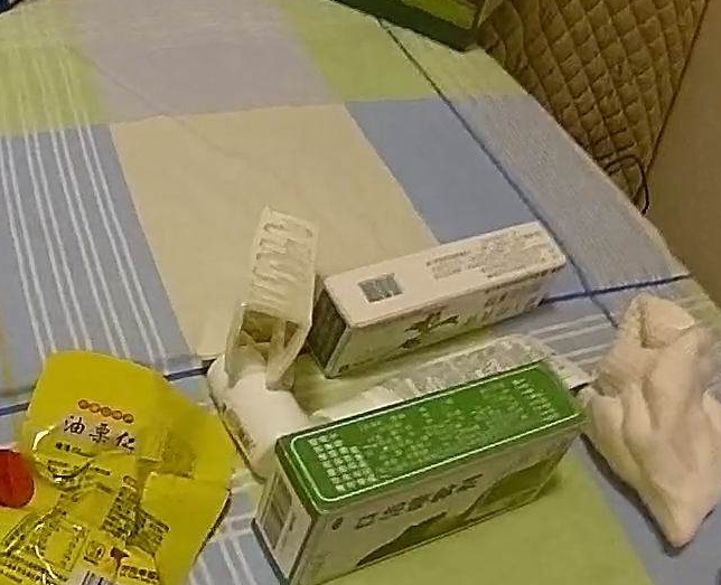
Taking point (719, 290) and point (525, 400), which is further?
point (719, 290)

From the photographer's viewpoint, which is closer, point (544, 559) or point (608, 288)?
point (544, 559)

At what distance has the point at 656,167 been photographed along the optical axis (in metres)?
1.057

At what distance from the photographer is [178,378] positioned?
326mm

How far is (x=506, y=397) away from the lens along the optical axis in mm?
290

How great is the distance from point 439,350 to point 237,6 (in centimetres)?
31.7

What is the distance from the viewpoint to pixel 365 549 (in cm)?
27.5

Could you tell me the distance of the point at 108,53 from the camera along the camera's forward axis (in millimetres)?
485

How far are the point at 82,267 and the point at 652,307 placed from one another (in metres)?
0.256

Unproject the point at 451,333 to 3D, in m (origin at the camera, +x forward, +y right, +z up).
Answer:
(0.380, 0.042, -0.018)

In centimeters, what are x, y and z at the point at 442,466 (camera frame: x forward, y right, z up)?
(26.2, 2.7, -5.4)

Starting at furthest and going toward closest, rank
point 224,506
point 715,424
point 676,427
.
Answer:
point 715,424 > point 676,427 > point 224,506

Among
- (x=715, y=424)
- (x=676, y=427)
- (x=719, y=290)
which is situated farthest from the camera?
(x=719, y=290)

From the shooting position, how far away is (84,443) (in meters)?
0.268

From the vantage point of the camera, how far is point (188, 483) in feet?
0.924

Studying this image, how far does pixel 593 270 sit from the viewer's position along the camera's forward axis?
452 mm

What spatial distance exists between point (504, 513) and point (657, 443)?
2.73 inches

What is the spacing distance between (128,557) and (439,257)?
18.3cm

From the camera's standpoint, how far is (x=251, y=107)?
475mm

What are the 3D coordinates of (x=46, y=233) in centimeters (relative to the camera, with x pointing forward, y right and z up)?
(36.5, -14.2, 3.0)

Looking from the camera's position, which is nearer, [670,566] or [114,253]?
[670,566]

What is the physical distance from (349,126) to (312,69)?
6.4cm

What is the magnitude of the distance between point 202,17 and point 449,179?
8.24 inches
